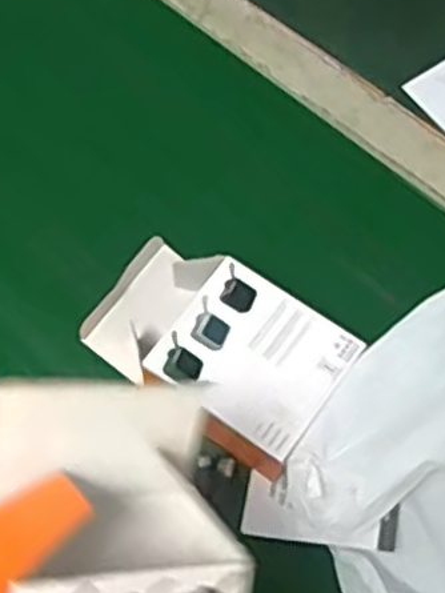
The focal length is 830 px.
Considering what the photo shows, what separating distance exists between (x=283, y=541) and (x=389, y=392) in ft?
0.39

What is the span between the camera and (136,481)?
0.37 m

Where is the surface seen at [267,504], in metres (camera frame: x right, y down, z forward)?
(0.029, 0.140, 0.557)

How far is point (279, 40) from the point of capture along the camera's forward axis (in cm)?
70.2

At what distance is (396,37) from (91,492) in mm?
494

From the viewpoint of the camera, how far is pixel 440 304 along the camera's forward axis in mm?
546

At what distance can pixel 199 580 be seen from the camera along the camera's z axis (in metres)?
0.33

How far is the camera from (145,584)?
32.4 cm

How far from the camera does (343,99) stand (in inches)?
26.76

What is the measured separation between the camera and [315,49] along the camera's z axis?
0.70 m

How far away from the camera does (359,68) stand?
696 mm

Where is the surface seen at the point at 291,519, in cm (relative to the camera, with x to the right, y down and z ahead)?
(4.5, 14.8, 54.9)

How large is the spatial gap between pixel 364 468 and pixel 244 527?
0.10 meters

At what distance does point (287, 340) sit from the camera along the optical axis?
54.1 cm

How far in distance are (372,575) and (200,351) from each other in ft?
0.58

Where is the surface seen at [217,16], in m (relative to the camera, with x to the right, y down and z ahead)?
(-0.006, -0.234, 0.712)
